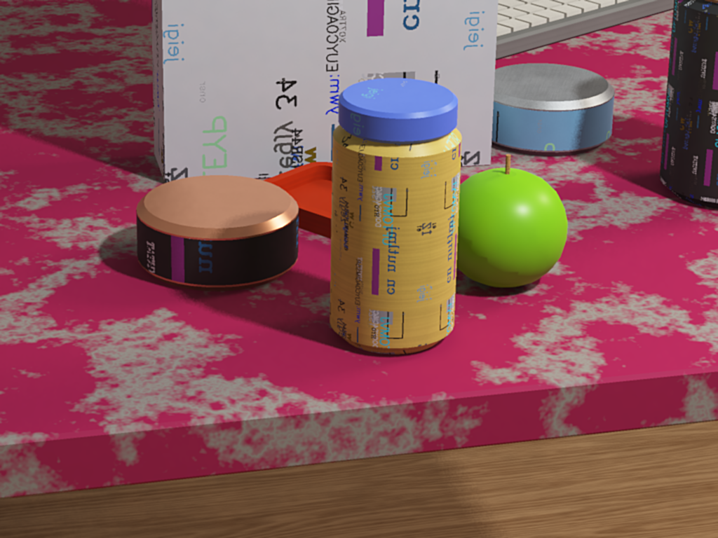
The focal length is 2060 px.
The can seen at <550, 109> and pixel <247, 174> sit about 0.2 meters from each other.
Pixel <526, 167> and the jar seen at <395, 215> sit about 0.3 meters from each other.
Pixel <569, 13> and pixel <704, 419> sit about 0.6 meters from each other.
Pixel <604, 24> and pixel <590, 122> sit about 0.3 meters from each other.
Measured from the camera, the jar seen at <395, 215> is 1.0 meters away.
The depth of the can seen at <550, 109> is 1.2 meters.
